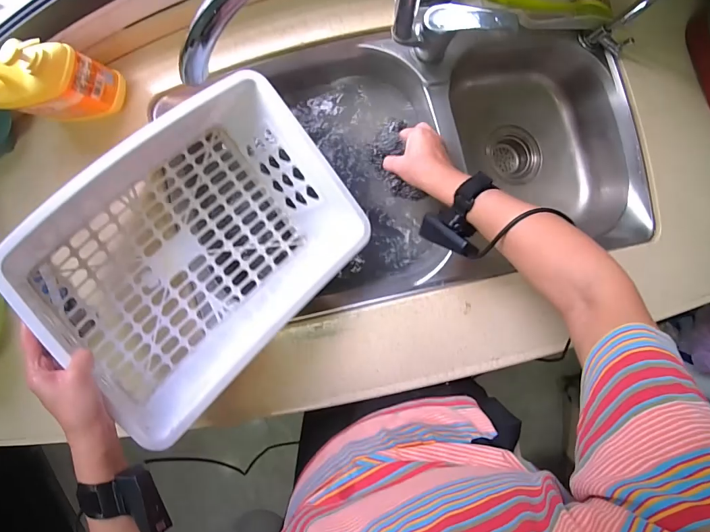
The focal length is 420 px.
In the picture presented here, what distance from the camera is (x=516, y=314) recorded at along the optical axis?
54.5 cm

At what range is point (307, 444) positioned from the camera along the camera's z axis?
0.651 m

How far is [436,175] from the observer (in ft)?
1.571

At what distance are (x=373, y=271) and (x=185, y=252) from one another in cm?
29.4

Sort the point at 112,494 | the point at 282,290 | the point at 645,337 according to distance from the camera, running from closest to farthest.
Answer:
the point at 645,337 → the point at 112,494 → the point at 282,290

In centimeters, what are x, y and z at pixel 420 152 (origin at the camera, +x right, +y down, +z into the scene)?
(8.2, -14.3, 50.1)

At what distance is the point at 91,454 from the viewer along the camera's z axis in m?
0.282

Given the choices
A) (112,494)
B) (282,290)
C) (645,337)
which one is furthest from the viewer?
(282,290)

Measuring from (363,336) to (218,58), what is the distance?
0.436 meters

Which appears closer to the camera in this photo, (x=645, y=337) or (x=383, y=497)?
(x=645, y=337)

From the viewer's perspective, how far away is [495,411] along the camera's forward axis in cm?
46.0

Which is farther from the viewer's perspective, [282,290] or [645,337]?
[282,290]

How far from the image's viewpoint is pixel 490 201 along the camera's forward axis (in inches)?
16.81

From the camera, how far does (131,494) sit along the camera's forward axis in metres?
0.280

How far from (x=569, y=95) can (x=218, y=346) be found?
0.719 m

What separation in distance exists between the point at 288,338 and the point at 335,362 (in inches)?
2.80

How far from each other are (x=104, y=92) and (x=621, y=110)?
2.489 ft

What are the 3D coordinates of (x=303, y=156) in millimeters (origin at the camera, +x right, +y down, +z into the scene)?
(-62, -137, 502)

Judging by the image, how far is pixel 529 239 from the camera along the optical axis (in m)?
0.366

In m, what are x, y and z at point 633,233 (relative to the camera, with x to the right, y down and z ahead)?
(0.442, -0.065, 0.549)

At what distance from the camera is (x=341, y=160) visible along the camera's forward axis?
64.3 cm

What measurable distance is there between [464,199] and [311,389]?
320mm
